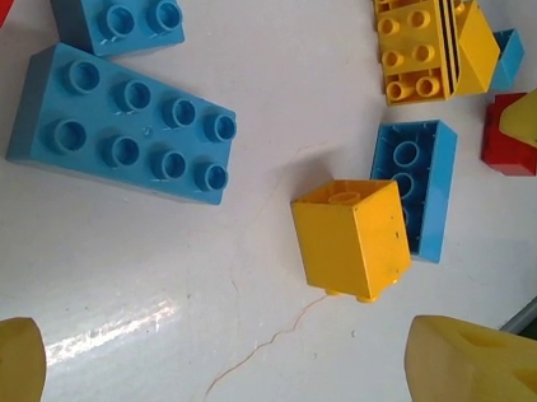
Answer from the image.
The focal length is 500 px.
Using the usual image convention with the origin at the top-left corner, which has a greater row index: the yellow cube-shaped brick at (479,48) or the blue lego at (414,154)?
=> the blue lego
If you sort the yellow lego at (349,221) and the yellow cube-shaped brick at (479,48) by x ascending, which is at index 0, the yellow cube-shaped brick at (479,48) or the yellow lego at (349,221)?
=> the yellow lego
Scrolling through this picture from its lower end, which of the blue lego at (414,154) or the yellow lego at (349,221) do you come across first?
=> the yellow lego
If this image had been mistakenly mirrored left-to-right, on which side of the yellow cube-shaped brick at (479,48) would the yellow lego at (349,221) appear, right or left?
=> right
